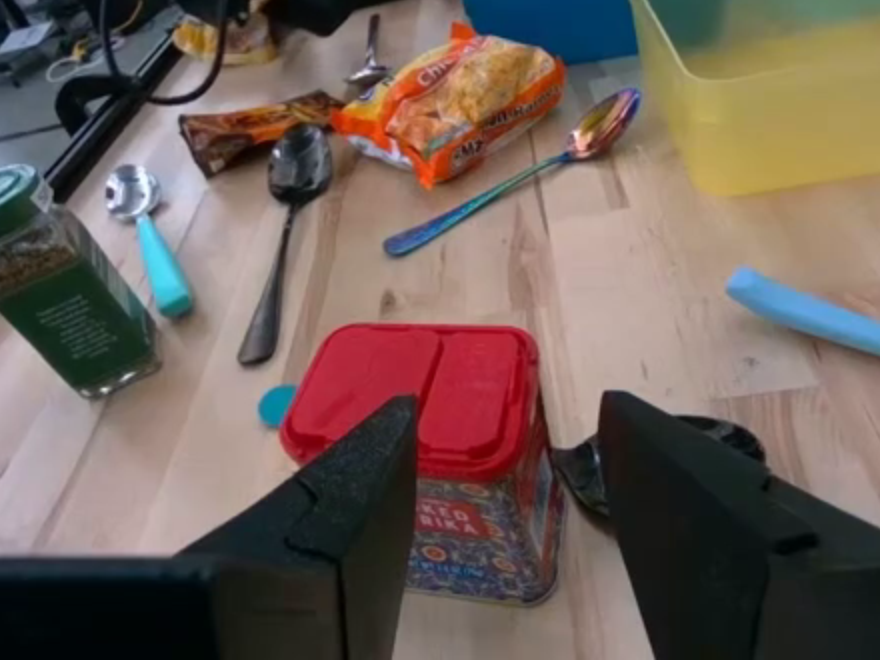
Input: If the camera pans left, does the spice jar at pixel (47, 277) leave the frame later or earlier than whatever is at the centre right now?
Output: later
Input: In a vertically flipped version of this photo, is the spice jar on the right or left?
Output: left
